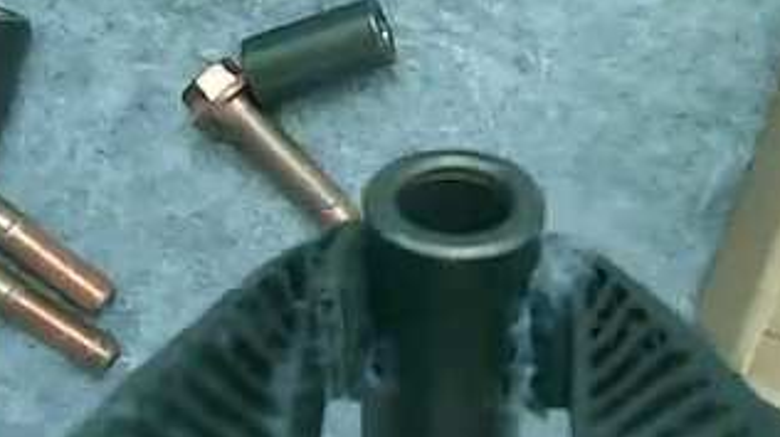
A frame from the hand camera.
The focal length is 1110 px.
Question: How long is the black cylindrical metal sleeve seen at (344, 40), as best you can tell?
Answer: 1.4 inches

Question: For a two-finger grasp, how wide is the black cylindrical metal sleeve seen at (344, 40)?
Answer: 0.7 inches

